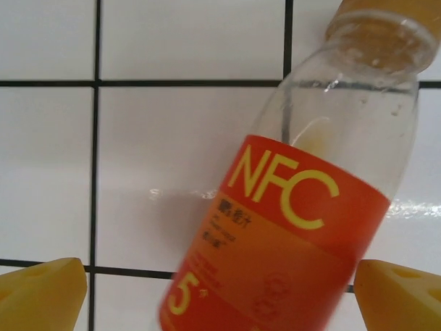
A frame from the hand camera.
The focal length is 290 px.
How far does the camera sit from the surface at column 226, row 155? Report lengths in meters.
0.145 m
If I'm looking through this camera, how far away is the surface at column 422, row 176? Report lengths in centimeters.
13.7 cm
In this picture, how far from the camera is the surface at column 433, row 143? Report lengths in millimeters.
136 mm
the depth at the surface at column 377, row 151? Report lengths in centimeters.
13.1 cm
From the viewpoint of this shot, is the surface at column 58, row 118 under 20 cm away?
yes
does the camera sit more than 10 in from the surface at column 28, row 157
no
